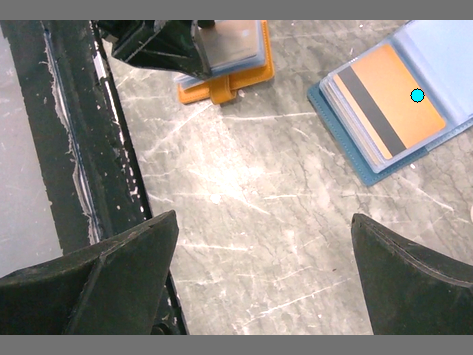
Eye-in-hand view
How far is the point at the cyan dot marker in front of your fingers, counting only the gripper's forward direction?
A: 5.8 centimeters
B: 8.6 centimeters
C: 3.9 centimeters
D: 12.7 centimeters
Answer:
D
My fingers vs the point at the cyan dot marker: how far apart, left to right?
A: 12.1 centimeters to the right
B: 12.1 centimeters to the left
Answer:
A
